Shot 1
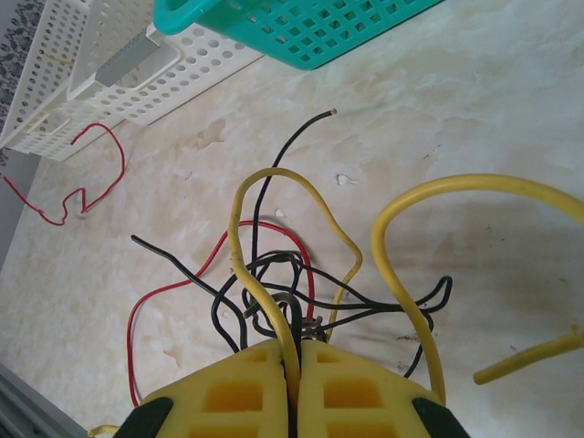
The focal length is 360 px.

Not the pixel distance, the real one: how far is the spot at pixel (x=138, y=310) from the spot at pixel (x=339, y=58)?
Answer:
~10.6 in.
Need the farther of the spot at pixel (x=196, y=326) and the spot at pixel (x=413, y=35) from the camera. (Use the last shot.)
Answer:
The spot at pixel (x=196, y=326).
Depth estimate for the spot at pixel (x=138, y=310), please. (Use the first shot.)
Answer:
~12.6 in.
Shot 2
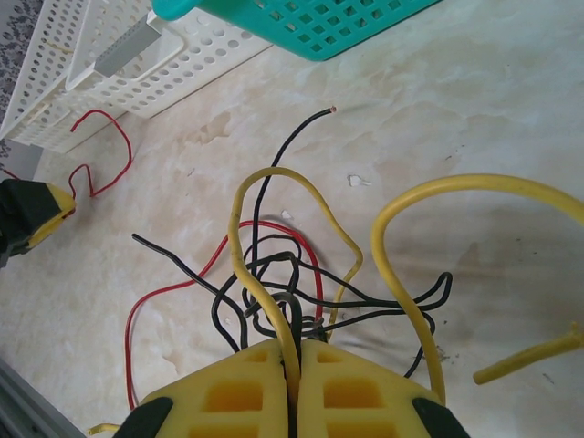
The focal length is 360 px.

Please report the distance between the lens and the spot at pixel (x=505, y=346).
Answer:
~5.6 in.
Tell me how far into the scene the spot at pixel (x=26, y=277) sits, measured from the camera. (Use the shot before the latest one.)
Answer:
~20.6 in.
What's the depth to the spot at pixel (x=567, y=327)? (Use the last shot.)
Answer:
~5.2 in.
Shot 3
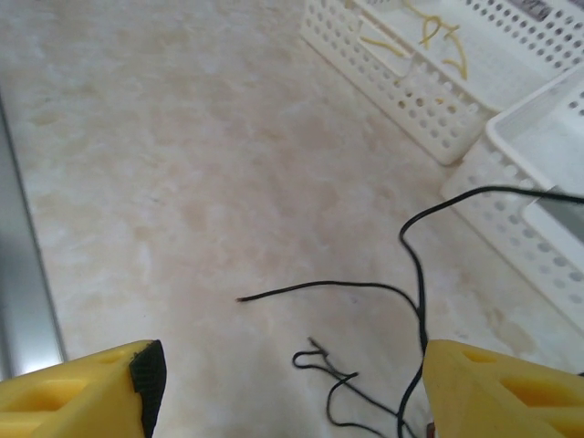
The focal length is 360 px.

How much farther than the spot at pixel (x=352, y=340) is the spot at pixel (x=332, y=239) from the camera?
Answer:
~1.6 in.
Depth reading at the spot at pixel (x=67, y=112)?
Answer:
~11.3 in.
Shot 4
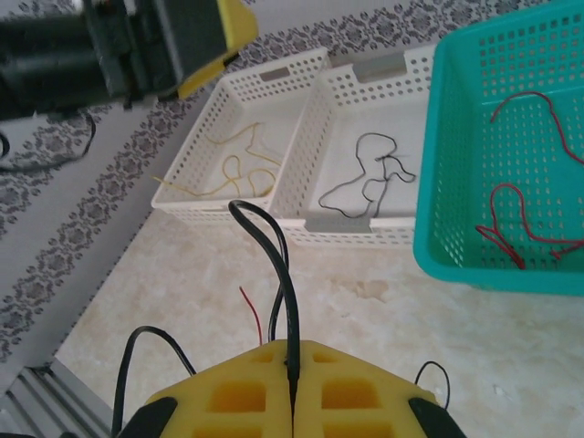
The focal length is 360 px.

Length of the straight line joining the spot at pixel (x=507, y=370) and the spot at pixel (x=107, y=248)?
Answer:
~28.6 in.
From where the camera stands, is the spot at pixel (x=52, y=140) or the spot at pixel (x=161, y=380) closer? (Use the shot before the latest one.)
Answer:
The spot at pixel (x=161, y=380).
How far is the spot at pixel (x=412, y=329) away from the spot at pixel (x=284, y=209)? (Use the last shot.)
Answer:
~8.8 in.
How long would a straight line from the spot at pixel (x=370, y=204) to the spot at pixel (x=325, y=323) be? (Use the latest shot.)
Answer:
~6.8 in.
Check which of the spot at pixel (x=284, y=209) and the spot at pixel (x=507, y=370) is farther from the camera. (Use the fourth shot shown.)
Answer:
The spot at pixel (x=284, y=209).
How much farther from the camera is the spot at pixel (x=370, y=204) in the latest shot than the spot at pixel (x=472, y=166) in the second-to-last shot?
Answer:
8.1 in.
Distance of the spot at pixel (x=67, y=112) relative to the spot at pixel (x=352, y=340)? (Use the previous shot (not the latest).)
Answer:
~11.1 in.
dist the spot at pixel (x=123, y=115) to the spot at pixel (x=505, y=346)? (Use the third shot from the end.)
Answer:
~18.5 in.
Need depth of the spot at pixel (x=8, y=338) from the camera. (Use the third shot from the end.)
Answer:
~19.1 in.
